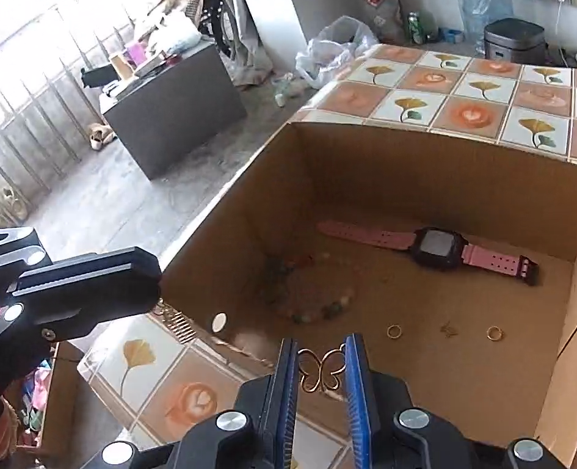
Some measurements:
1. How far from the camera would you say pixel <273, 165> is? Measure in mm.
Maybe 364 mm.
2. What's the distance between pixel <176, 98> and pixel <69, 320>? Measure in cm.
approx 156.9 cm
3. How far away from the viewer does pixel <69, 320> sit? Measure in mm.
Pixel <69, 320> sits about 100 mm away.
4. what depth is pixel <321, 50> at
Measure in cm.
Estimated at 155.6 cm.
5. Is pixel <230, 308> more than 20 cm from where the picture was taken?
Yes
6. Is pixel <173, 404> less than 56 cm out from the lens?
Yes
